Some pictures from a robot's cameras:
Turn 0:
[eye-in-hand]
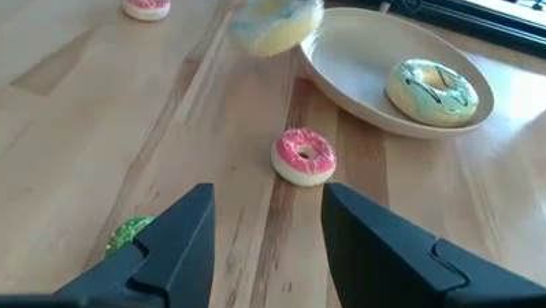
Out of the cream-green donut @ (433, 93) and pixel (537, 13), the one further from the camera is pixel (537, 13).
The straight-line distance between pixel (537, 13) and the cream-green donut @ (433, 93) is 44 cm.
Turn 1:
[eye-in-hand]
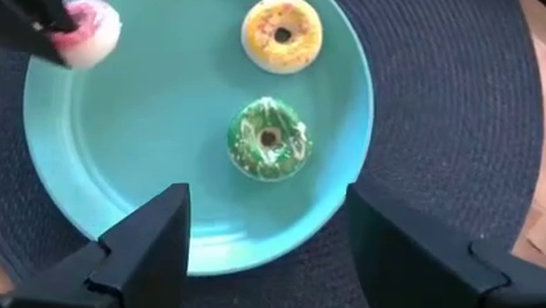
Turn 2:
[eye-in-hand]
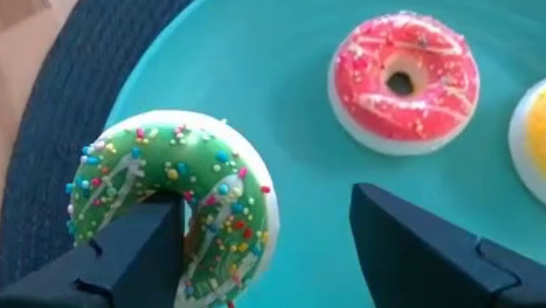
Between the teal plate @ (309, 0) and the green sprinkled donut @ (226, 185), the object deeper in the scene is the teal plate.
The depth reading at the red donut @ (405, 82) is 16 cm.
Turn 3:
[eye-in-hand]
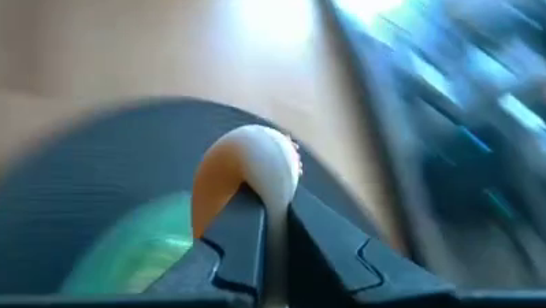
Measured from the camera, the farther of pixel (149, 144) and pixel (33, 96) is pixel (149, 144).
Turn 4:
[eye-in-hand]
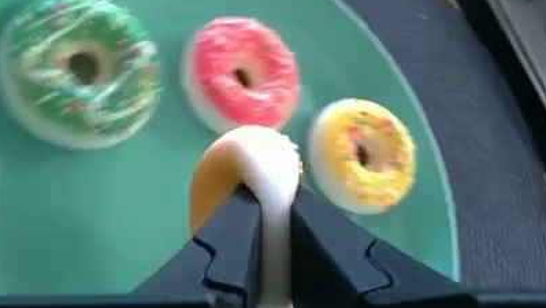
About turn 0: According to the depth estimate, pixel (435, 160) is 40 cm from the camera.
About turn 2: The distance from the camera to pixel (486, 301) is 6 cm.
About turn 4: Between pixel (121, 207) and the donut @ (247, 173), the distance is 6 cm.
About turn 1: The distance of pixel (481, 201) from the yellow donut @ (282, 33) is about 17 cm.
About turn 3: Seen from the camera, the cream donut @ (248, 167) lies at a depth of 10 cm.
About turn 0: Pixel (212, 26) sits 46 cm from the camera.
